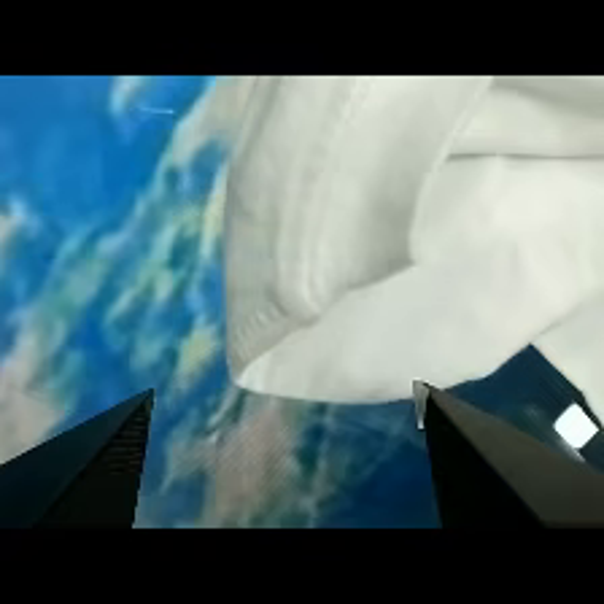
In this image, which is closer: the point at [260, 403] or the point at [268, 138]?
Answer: The point at [268, 138] is closer to the camera.
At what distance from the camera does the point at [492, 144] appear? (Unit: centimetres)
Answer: Depth: 19.2 cm.
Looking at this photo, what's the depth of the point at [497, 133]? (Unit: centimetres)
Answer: Approximately 19.0 cm.
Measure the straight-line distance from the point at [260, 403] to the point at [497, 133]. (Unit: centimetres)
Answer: It's about 12.6 cm.
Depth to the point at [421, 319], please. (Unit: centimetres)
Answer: It's 19.1 cm away.
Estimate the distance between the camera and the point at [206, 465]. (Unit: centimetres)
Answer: Maybe 24.9 cm.
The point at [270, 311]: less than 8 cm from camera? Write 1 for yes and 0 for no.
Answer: 0
